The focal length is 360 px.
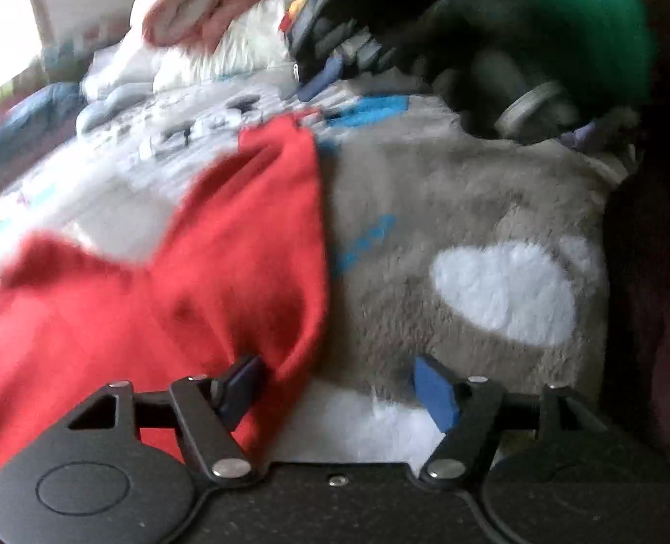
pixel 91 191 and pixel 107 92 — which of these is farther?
pixel 107 92

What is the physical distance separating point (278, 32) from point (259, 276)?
2.131 ft

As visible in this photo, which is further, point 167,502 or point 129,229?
point 129,229

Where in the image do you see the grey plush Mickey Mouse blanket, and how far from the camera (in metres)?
[460, 218], 0.198 metres

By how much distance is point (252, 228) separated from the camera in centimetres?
21.7

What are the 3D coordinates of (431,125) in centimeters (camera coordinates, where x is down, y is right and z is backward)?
(-13.3, 8.7, -30.2)

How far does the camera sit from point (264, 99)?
49.1 centimetres

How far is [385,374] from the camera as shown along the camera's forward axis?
0.454ft

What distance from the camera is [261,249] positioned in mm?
200

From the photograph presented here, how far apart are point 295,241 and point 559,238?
150mm

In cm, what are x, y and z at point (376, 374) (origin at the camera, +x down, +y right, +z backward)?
(4.1, 1.6, -13.9)

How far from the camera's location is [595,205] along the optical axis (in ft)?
0.628

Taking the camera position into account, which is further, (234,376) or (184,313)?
(184,313)

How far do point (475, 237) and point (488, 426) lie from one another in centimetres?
13.3

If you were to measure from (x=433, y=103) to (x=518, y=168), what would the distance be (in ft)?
0.525

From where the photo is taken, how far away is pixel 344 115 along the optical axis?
0.358 meters

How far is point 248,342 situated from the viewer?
0.522ft

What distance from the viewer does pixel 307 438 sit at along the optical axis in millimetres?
124
